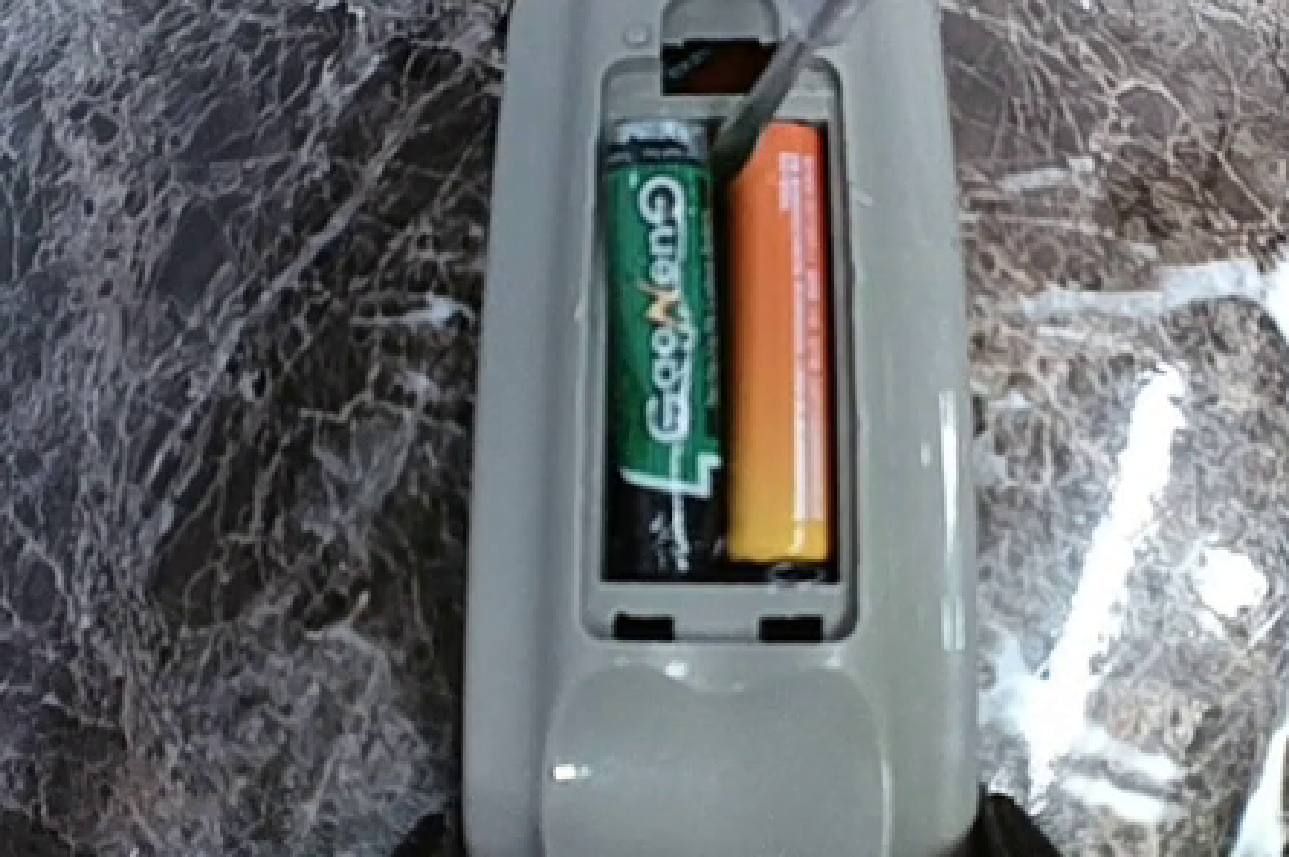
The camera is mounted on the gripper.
I want to know how far the orange battery near <777, 340> is from the camera.
9.1 cm
How long is the orange battery near <777, 340> in actual size?
4.2 cm
Can you tell how far the green-and-black battery near <656, 389> is from the camera?
8.9 cm
